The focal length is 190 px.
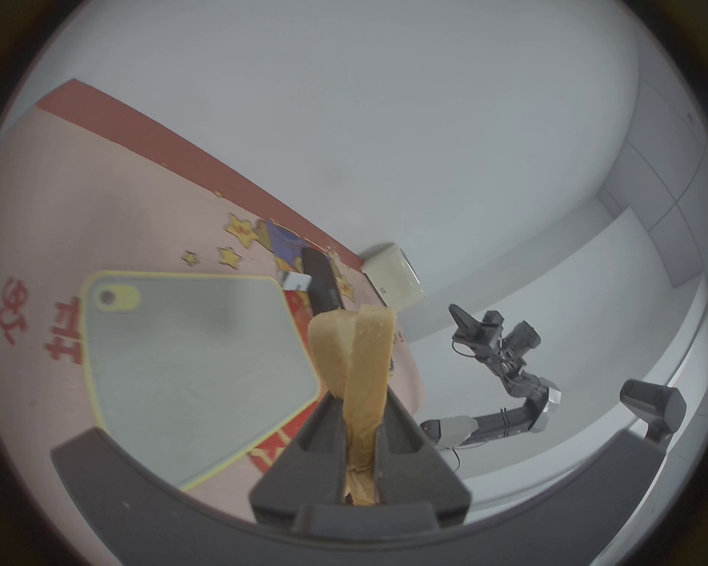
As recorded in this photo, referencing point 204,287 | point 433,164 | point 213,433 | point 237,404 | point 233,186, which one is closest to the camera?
point 213,433

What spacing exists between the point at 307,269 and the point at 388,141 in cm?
35.3

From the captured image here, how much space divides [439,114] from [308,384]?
0.615 metres

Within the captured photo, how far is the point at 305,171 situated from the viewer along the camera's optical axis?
396 mm

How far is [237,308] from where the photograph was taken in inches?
8.31

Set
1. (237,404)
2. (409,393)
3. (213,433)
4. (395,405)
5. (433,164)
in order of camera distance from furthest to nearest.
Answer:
(409,393)
(433,164)
(237,404)
(213,433)
(395,405)

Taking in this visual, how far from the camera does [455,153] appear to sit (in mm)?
454

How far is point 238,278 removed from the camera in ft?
0.765

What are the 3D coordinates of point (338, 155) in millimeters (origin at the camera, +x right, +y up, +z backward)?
(-40, 291, -386)

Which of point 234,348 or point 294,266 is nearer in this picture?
point 234,348

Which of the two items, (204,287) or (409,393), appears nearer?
(204,287)

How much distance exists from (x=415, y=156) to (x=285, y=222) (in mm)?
377

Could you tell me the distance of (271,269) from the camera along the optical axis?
0.302 m

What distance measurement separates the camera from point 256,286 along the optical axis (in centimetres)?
25.4

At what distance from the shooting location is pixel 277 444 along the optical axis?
0.161m

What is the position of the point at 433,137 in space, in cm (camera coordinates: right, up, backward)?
(19.9, 37.5, -39.8)

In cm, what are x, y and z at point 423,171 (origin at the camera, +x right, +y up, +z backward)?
(19.7, 32.4, -49.1)

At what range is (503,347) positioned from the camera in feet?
1.143

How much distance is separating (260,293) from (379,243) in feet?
1.821

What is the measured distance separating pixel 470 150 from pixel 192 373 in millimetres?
760

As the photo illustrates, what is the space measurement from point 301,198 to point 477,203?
27.51 inches

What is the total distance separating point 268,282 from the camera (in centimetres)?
27.9

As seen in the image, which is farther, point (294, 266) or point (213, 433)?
point (294, 266)
